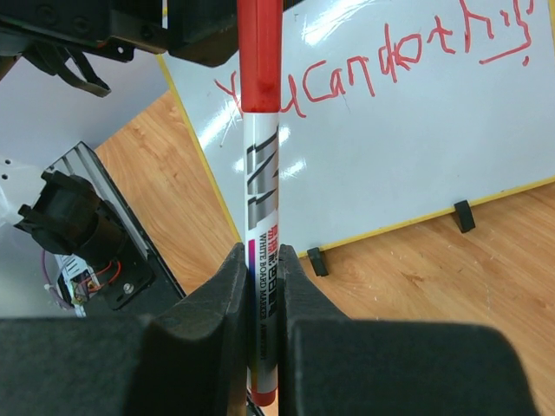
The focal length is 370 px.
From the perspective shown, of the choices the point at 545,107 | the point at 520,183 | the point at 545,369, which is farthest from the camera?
the point at 520,183

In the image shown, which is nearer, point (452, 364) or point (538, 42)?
point (452, 364)

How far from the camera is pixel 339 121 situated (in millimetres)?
361

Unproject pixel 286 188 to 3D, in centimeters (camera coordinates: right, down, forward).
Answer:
(1.0, -2.0, 38.8)

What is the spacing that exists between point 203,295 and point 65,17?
0.332ft

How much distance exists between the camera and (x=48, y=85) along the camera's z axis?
659mm

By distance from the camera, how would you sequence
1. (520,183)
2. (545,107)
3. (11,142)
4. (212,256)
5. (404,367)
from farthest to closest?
1. (11,142)
2. (212,256)
3. (520,183)
4. (545,107)
5. (404,367)

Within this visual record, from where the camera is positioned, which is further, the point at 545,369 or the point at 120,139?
the point at 120,139

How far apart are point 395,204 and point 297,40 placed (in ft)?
0.617

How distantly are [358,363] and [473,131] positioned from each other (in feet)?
1.237

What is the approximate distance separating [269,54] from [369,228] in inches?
12.68

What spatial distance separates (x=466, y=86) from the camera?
33.9 centimetres

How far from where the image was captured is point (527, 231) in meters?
0.370

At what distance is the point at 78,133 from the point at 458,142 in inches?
27.01

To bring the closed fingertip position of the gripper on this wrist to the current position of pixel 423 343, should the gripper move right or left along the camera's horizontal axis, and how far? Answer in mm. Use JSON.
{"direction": "right", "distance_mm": 17}

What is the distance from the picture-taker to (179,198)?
1.862ft

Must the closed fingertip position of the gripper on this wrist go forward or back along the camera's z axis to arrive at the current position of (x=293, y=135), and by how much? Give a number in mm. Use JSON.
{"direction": "forward", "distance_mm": 220}

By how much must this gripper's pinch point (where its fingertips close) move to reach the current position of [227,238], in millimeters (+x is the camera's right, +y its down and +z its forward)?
(-62, 22, 346)

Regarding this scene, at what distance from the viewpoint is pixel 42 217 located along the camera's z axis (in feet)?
1.367

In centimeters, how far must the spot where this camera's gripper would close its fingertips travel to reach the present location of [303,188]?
24.2

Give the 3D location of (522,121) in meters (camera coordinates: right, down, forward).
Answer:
(0.231, -0.081, 0.345)

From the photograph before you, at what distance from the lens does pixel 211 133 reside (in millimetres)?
376

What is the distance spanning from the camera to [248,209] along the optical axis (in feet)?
0.357

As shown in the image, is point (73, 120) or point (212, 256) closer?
point (212, 256)

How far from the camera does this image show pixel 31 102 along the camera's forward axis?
0.659m

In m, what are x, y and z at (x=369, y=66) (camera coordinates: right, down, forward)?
(0.085, -0.131, 0.342)

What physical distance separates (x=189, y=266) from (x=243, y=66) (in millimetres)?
427
